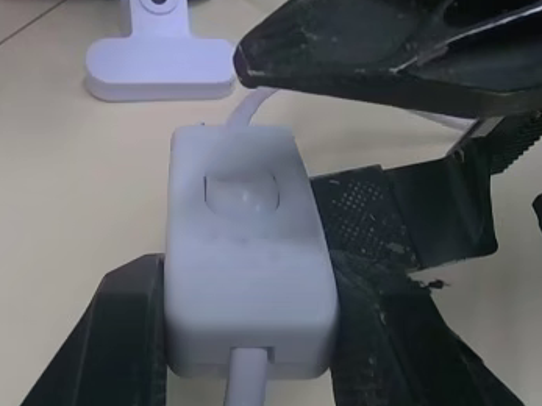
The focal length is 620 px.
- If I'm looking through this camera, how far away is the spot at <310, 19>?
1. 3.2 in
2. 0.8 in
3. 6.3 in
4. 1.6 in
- 1
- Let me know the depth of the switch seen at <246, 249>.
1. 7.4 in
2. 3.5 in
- 2
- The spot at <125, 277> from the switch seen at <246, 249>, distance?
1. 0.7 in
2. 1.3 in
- 1
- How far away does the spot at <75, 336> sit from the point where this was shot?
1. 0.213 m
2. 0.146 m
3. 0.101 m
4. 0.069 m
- 4
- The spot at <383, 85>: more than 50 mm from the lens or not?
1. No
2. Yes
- 2
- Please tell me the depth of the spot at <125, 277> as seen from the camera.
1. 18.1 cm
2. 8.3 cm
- 2
